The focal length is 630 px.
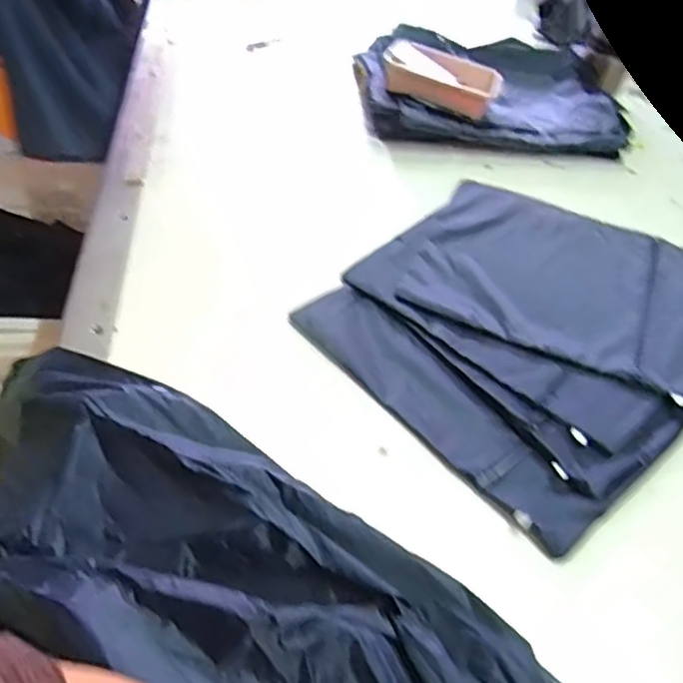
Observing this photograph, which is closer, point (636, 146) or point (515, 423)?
point (515, 423)

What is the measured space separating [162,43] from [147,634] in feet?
3.191

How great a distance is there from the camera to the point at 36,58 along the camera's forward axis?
1263mm

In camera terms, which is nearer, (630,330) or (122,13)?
(630,330)

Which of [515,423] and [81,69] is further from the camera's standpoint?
[81,69]

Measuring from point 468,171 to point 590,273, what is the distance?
26.0 centimetres

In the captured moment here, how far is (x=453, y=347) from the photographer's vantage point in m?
0.643

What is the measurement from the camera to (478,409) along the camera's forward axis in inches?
23.28

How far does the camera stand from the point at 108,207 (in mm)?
783

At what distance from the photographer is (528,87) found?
1075mm

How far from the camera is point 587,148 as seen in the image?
93.3cm

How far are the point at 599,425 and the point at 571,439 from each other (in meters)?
0.034

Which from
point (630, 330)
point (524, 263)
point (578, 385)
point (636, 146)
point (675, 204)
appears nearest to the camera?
point (578, 385)

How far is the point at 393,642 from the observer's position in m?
0.416

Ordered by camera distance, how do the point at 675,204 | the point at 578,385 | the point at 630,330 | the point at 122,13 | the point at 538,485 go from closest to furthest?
the point at 538,485 < the point at 578,385 < the point at 630,330 < the point at 675,204 < the point at 122,13

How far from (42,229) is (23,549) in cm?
133.1

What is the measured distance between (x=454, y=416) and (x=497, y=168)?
464mm

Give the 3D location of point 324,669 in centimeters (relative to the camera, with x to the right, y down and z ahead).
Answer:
(-1.1, 20.9, 40.4)

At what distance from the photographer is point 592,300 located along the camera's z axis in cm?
71.0

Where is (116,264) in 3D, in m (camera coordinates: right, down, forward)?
(-0.246, -0.085, 0.693)

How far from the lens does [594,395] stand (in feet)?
1.989

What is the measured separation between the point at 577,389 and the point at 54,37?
1195 millimetres

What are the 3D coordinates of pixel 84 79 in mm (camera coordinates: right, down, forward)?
(-527, -537, 1299)
